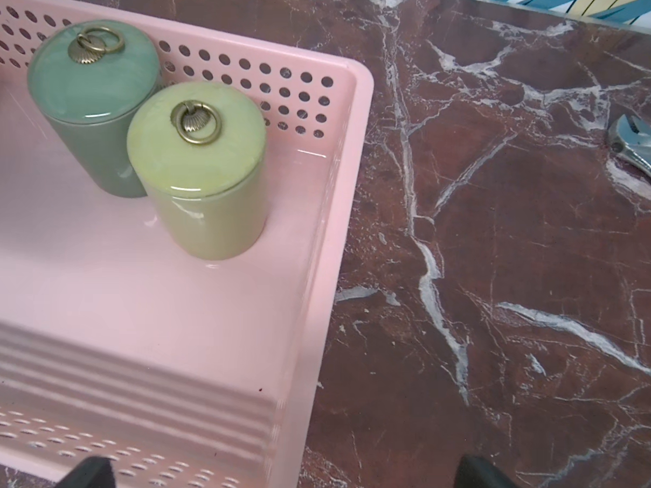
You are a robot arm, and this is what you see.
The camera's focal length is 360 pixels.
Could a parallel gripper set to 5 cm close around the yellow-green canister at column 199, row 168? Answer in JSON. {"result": false}
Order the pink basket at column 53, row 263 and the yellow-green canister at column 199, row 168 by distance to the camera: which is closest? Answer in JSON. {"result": "yellow-green canister"}
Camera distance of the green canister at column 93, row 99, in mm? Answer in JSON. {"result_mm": 215}
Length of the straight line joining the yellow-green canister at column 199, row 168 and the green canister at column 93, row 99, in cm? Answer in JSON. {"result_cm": 8.2}
